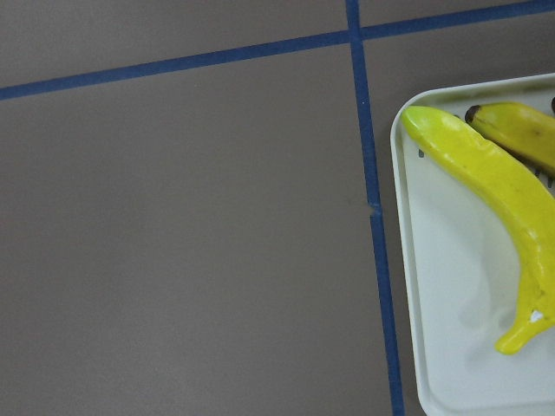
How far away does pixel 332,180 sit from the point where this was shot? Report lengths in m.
approximately 0.32 metres
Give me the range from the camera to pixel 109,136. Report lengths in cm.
approximately 33 centimetres
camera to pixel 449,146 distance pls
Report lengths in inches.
approximately 11 inches
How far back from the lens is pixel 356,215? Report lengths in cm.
approximately 32 centimetres
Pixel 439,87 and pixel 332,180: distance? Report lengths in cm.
approximately 11 centimetres
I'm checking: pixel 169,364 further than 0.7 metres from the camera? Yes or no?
no
